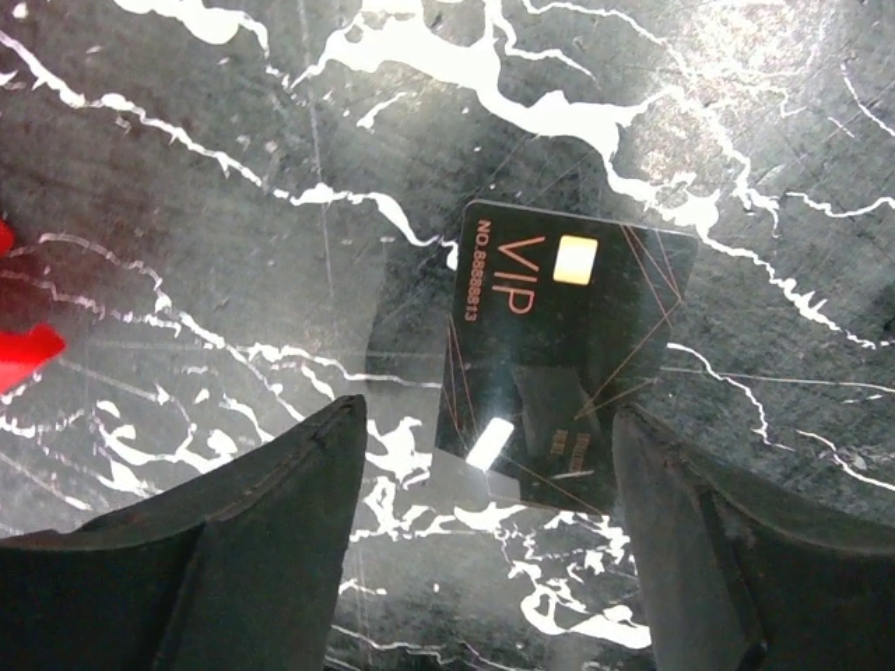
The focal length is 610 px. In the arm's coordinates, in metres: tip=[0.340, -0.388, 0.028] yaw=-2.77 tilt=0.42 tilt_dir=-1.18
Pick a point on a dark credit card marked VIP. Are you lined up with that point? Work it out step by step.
Dark credit card marked VIP: pixel (571, 280)
Going straight down, the gripper lands at: (487, 394)
Gap right in the picture ≈ 0.020 m
Gap up in the picture ≈ 0.032 m
Picture right, in the arm's axes = (cos(yaw), sin(yaw)) = (cos(-2.77), sin(-2.77)) = (-0.932, -0.363)
Picture up, in the arm's axes = (-sin(yaw), cos(yaw)) = (0.363, -0.932)
Move = gap right × picture right + gap up × picture up = 0.020 × (-0.932, -0.363) + 0.032 × (0.363, -0.932) = (-0.007, -0.037) m
Target = tip + move = (0.340, -0.388) + (-0.007, -0.037) = (0.333, -0.425) m
Distance to move = √((-0.007)² + (-0.037)²) = 0.038 m
Lined up (within 0.02 m)? 0.038 ≥ 0.02, so no
